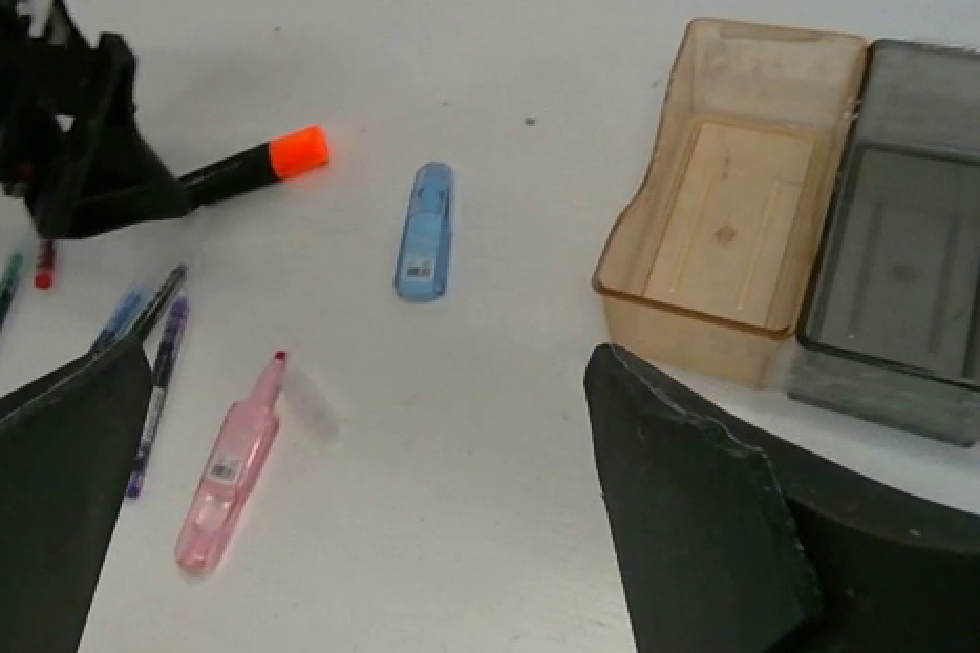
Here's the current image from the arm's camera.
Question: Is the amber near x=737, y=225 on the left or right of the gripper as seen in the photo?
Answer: I'd say right.

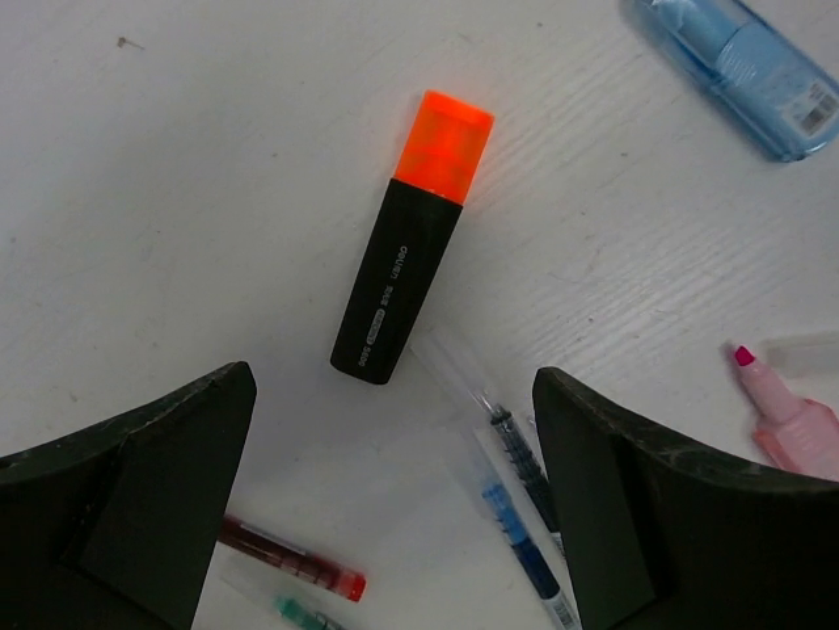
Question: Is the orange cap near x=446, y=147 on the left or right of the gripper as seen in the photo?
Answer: I'd say right.

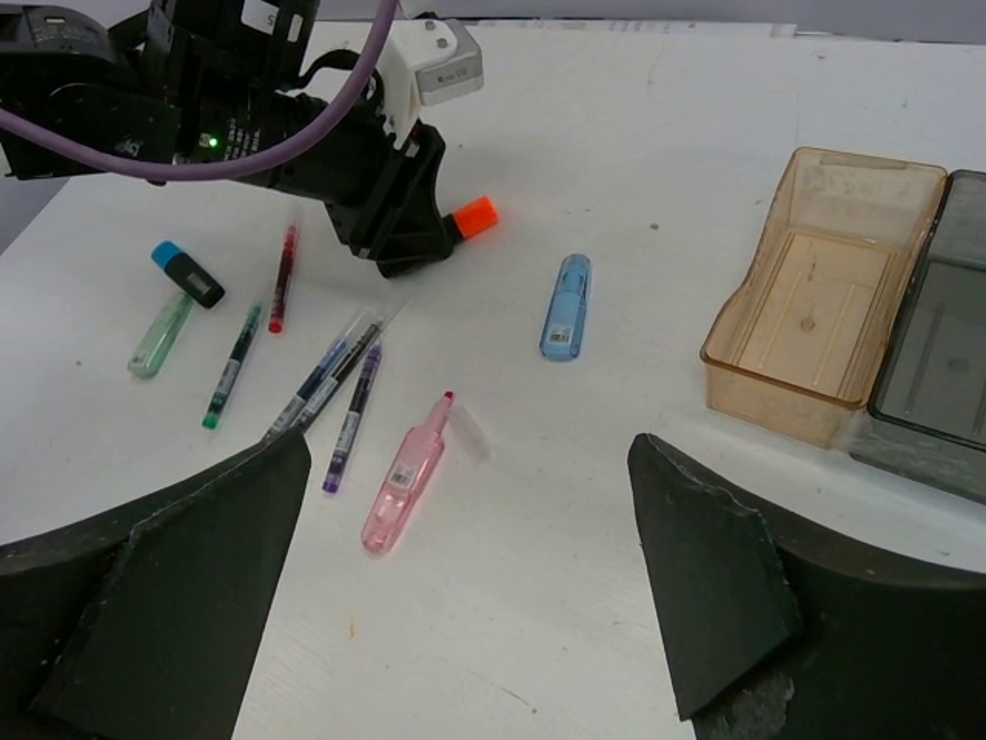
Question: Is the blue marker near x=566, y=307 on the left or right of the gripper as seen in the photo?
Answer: I'd say right.

